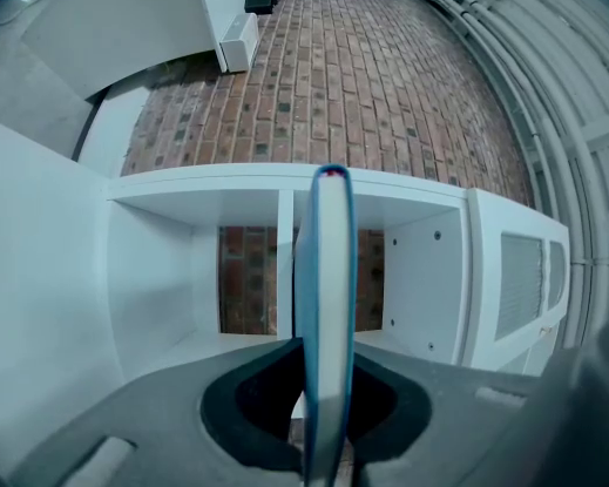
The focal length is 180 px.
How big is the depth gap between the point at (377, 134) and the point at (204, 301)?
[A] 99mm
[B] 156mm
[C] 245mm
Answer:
[B] 156mm
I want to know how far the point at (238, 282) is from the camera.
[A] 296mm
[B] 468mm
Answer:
[B] 468mm
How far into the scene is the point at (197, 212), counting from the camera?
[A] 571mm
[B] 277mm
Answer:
[B] 277mm
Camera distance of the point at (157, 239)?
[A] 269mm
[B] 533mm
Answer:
[A] 269mm
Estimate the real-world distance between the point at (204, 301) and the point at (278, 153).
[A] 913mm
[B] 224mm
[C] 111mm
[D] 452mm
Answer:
[D] 452mm
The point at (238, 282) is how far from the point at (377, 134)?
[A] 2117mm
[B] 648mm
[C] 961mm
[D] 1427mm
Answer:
[B] 648mm
